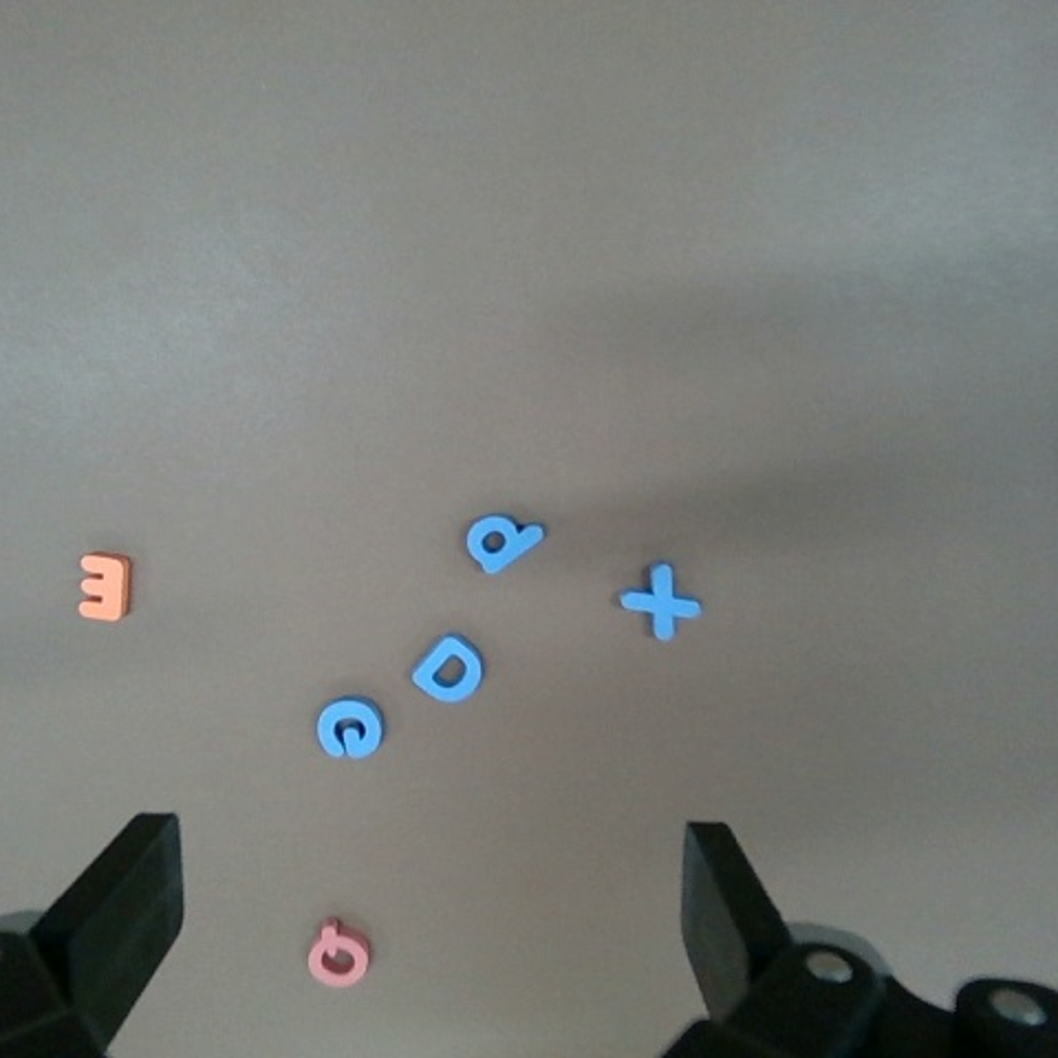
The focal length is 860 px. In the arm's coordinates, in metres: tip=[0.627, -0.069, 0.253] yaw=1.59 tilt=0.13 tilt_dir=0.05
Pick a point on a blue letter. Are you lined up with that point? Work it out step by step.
Blue letter: pixel (452, 649)
Spot straight below the gripper: (463, 555)
Error right in the image ≈ -0.006 m
Error up in the image ≈ -0.047 m
Image right, in the arm's axes = (cos(yaw), sin(yaw)) = (cos(1.59), sin(1.59)) = (-0.019, 1.000)
Image up, in the arm's axes = (-sin(yaw), cos(yaw)) = (-1.000, -0.019)
Move = error right × image right + error up × image up = -0.006 × (-0.019, 1.000) + (-0.047) × (-1.000, -0.019) = (0.047, -0.005) m
Target = tip + move = (0.627, -0.069) + (0.047, -0.005) = (0.674, -0.074) m
Length of the move = √(0.047² + (-0.005)²) = 0.047 m
Lined up (within 0.02 m)? 0.047 ≥ 0.02, so no
